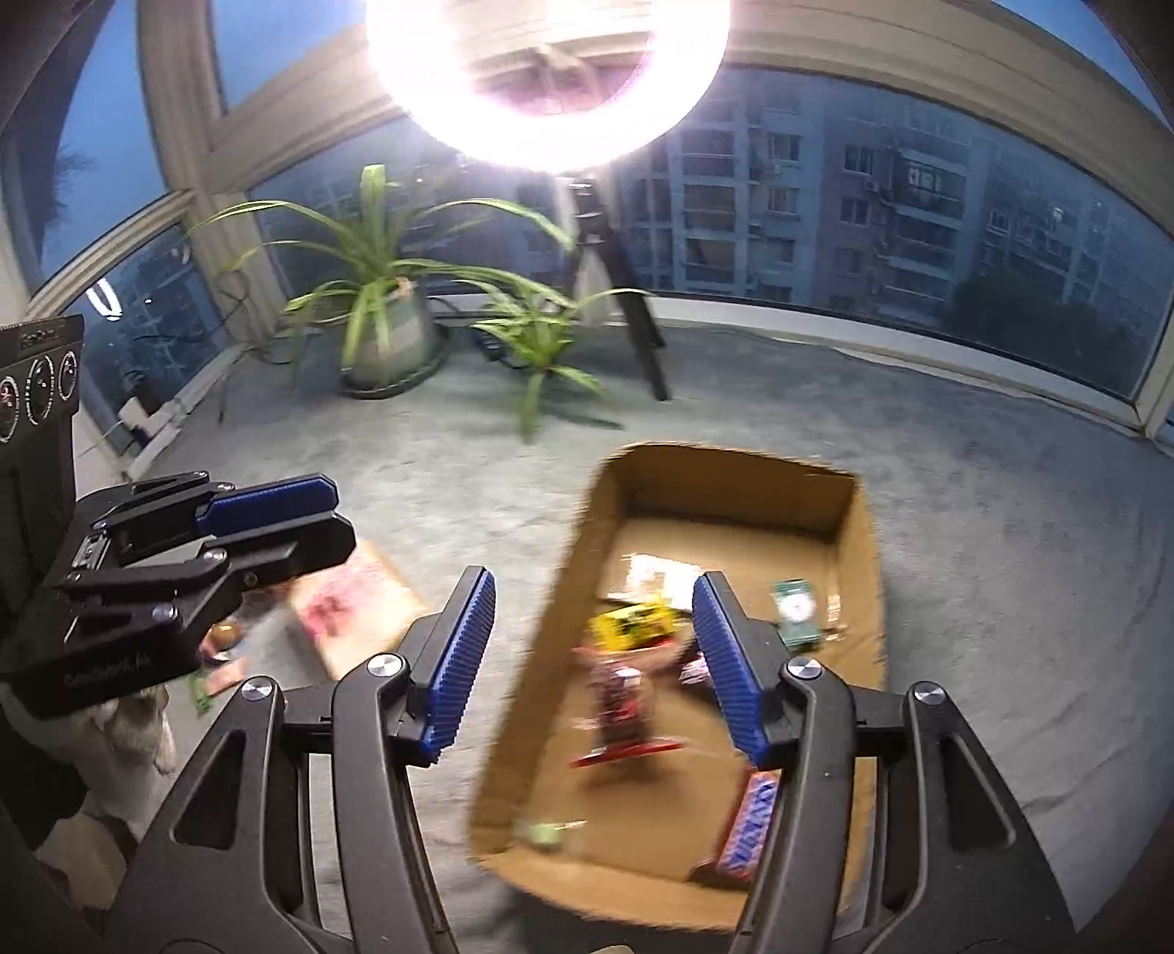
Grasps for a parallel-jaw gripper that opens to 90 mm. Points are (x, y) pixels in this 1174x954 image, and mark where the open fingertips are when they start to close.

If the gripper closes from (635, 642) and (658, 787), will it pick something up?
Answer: Yes

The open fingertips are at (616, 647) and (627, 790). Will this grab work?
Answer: Yes

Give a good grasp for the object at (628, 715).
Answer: [[577, 729], [669, 699]]

